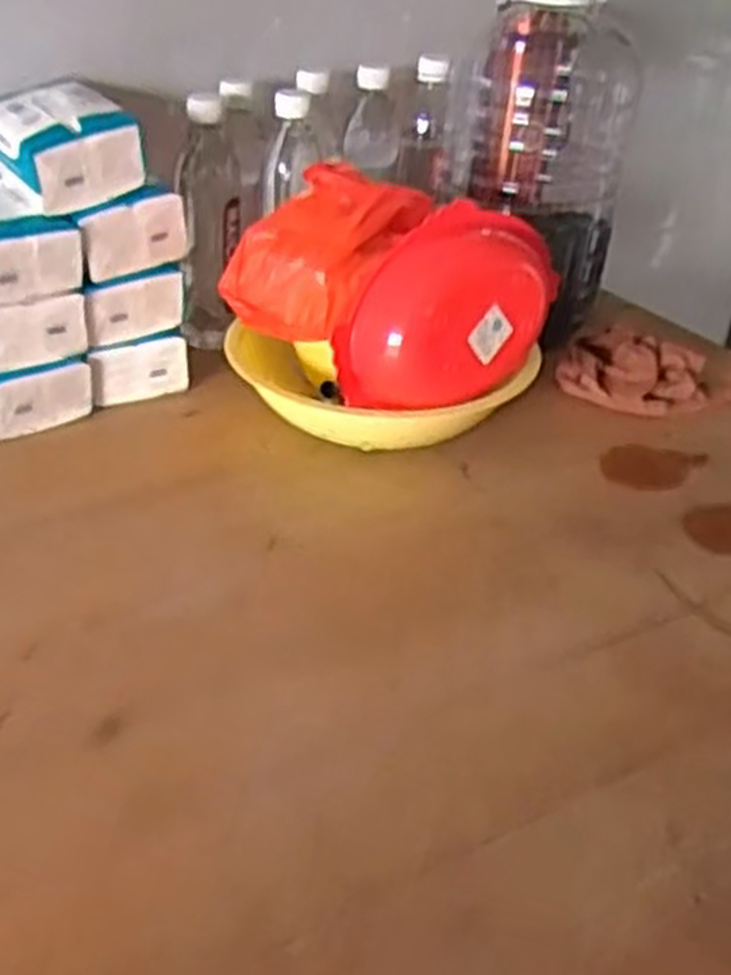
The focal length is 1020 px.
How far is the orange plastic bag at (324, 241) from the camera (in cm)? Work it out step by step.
Opposite edges: (371, 178), (252, 330)
Real size ≈ 15.2 cm
Apparent size = √((371 - 252)² + (330 - 178)²) = 193 px
Depth = focal length × real size / apparent size = 1020 × 15.2 / 193 = 80.3 cm
